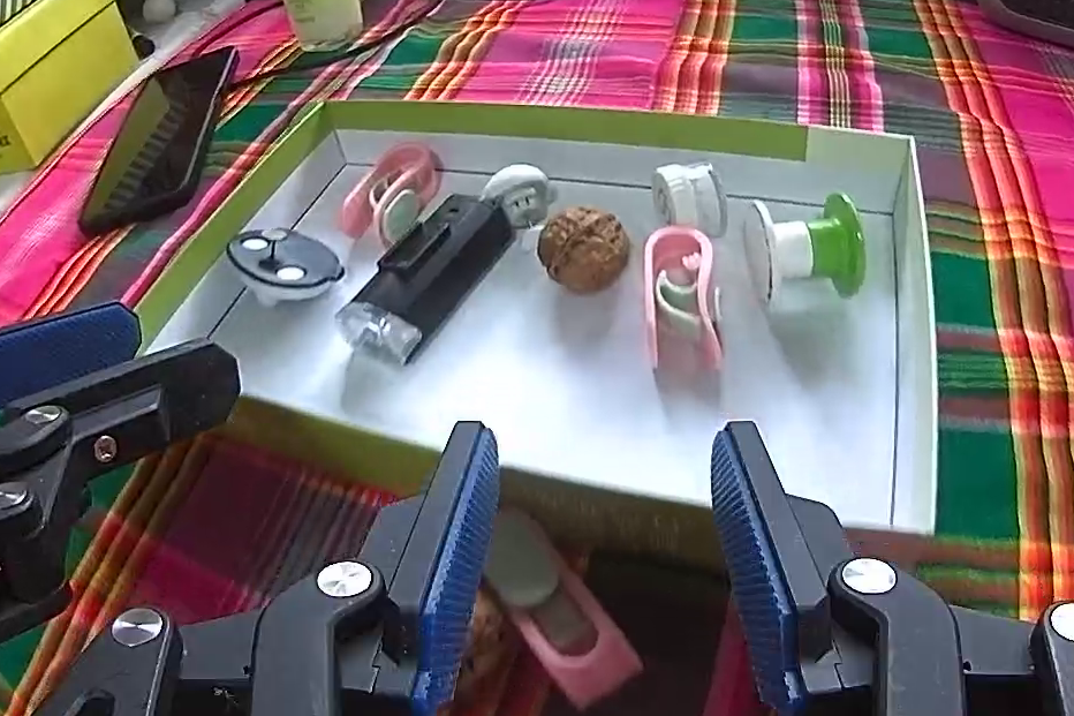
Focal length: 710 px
If a detector's box slid from the walnut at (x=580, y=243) onto the pink clip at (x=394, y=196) by mistake, did it slide right or left? Answer: left
Is it accurate to tell a viewer of this photo that the walnut sits on the left side of the pink clip? Answer: no
